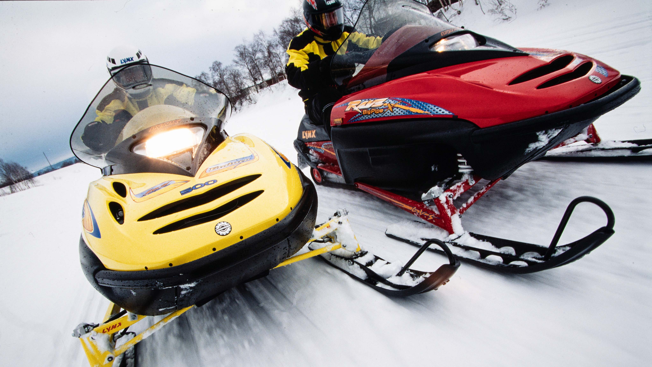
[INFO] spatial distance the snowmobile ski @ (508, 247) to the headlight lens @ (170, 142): 1.44 m
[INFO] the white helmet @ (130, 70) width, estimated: 0.28 m
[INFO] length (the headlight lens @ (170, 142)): 0.32 m
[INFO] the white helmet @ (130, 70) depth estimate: 1.54 m
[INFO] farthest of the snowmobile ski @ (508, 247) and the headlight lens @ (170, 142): The headlight lens
